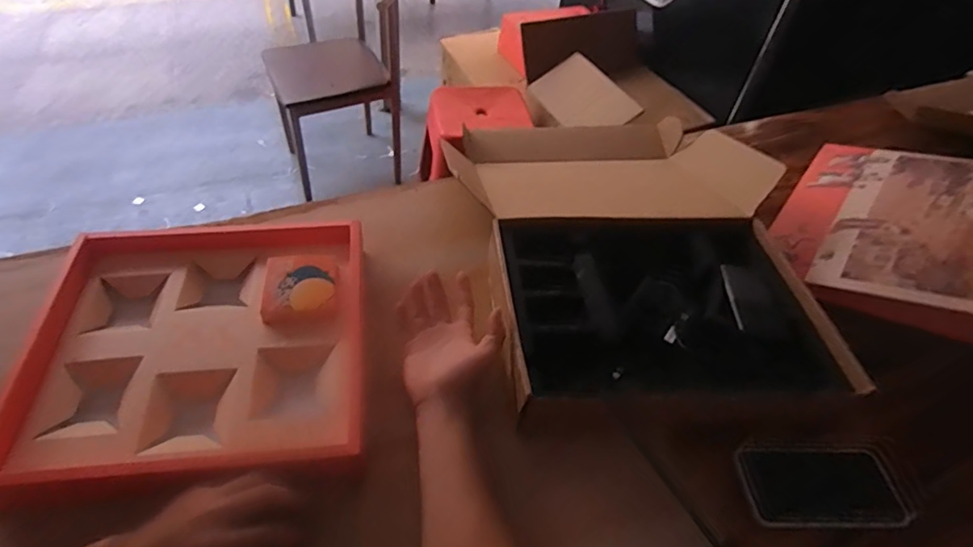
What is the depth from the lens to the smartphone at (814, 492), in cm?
53.7
